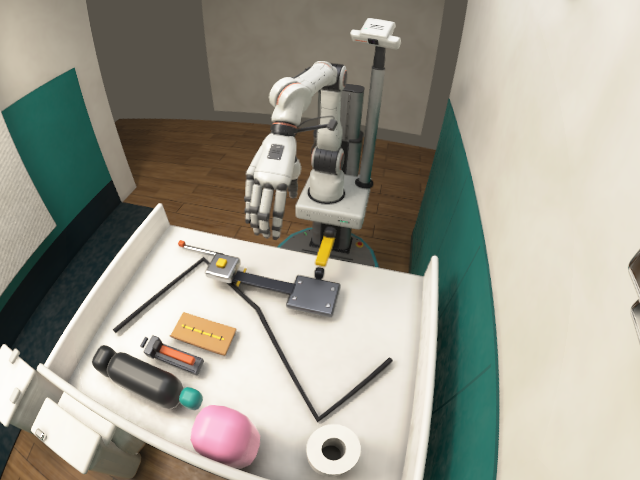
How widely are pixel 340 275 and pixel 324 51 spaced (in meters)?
3.112

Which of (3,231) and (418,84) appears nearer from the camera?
(3,231)

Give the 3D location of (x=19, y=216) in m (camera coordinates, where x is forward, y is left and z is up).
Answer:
(1.413, 1.904, 0.149)

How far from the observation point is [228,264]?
95.0 cm

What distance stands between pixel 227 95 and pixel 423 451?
4.299 m

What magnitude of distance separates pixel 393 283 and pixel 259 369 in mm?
491

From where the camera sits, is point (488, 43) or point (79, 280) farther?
point (79, 280)

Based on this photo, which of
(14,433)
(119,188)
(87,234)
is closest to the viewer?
(14,433)

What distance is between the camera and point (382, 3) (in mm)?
2664

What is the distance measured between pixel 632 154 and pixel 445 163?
1300 mm

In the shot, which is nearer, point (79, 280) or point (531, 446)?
point (531, 446)

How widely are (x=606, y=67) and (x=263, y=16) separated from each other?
3703 millimetres

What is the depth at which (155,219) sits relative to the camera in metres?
1.072

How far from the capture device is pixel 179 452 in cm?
47.0

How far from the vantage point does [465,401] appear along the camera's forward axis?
25.81 inches

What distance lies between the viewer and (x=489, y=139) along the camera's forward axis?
87.8cm

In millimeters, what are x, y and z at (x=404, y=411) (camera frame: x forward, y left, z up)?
(719, -214, -434)

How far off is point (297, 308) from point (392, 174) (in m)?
2.381

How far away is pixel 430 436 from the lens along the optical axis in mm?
812

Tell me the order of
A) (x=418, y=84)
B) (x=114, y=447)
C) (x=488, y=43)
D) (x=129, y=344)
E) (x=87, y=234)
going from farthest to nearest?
(x=418, y=84) → (x=87, y=234) → (x=114, y=447) → (x=488, y=43) → (x=129, y=344)

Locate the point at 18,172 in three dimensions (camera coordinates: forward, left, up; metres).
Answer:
(1.345, 1.862, 0.417)

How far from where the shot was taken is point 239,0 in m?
2.905

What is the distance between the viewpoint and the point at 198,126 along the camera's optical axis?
146.01 inches
